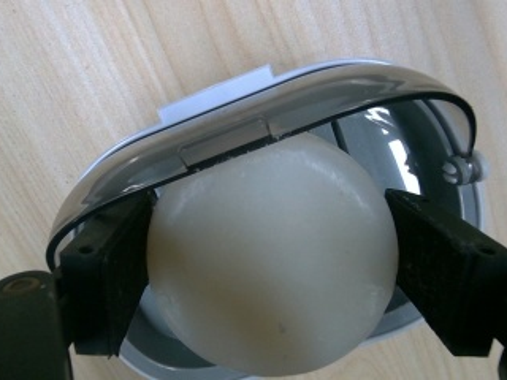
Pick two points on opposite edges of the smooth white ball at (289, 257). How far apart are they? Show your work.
Actual size ~ 5.9 cm
Opposite edges: (161, 307), (392, 218)
Size in the image = sqrt((392 - 161)**2 + (307 - 218)**2) = 248 px
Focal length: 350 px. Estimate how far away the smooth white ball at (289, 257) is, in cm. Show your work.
Distance = focal length * actual size / size in the image = 350 * 5.9 / 248 = 8.3 cm
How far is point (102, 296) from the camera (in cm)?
6.7
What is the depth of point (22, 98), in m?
0.139
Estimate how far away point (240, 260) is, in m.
0.078
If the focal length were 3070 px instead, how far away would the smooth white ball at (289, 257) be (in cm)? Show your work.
Distance = focal length * actual size / size in the image = 3070 * 5.9 / 248 = 73.0 cm
